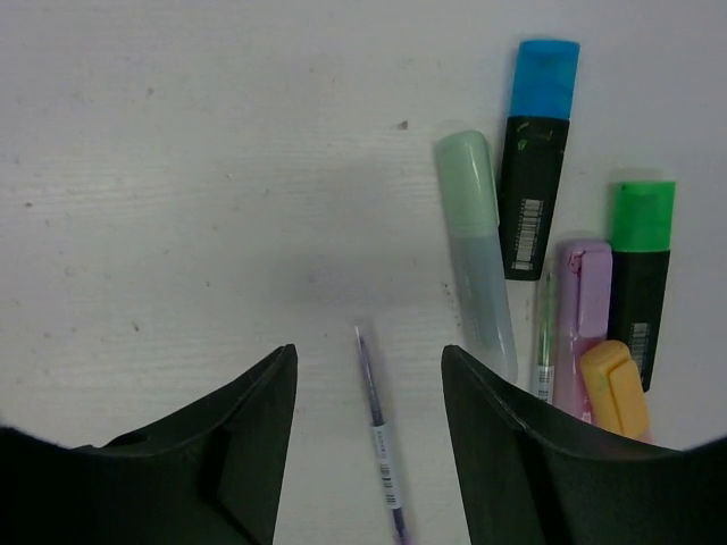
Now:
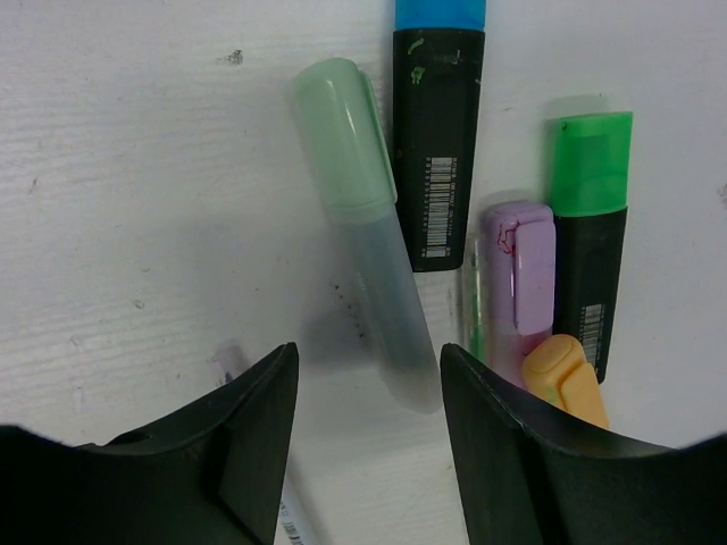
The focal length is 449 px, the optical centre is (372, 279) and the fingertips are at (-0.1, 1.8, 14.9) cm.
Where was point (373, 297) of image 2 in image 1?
[474, 293]
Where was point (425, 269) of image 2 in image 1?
[513, 278]
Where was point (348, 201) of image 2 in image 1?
[465, 222]
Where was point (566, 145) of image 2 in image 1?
[624, 200]
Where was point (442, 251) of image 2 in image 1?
[526, 266]
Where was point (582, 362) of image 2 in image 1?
[628, 359]
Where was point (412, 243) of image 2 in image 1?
[506, 257]
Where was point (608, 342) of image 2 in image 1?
[653, 356]
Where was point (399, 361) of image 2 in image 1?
[486, 343]
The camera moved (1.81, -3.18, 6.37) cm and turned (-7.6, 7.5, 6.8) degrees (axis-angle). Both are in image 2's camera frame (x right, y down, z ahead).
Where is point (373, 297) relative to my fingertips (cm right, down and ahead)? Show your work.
Match in image 1: (474, 293)
Lens distortion: small
Corrected for the turn = (474, 293) rotated by (7.6, -7.5, -6.8) degrees = (412, 225)
Shift in y = 225 - 297 = -72 px
Pixels from centre = 225 - 279 = -54 px
Depth = (focal length * move down - pixels from centre * move ahead) / shift = (449 * (-3.18) - (-54) * 6.37) / (-72) = (-1427.82 - (-343.98)) / (-72) = -1083.84 / (-72) = 15.1 cm
Right of the camera = (x - centre x) * depth / focal length = (373 - 372) * 15.1 / 449 = 0.0 cm
Down from the camera = (y - centre y) * depth / focal length = (297 - 279) * 15.1 / 449 = 0.6 cm
From the fingertips = (right, down, depth) - fingertips = (0.0, 0.6, 15.1) - (-0.1, 1.8, 14.9) = (0.1, -1.2, 0.2) cm
Between the fingers? maybe
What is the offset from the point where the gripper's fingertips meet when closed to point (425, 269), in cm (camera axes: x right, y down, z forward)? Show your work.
Match in image 1: (513, 278)
Lens distortion: small
Corrected for the turn = (513, 278) rotated by (7.6, -7.5, -6.8) degrees = (447, 206)
Shift in y = 206 - 269 = -63 px
Pixels from centre = 206 - 279 = -73 px
Depth = (focal length * move down - pixels from centre * move ahead) / shift = (449 * (-3.18) - (-73) * 6.37) / (-63) = (-1427.82 - (-465.01)) / (-63) = -962.81 / (-63) = 15.3 cm
Right of the camera = (x - centre x) * depth / focal length = (425 - 372) * 15.3 / 449 = 1.8 cm
Down from the camera = (y - centre y) * depth / focal length = (269 - 279) * 15.3 / 449 = -0.3 cm
From the fingertips = (right, down, depth) - fingertips = (1.8, -0.3, 15.3) - (-0.1, 1.8, 14.9) = (1.9, -2.1, 0.4) cm
Between the fingers? no
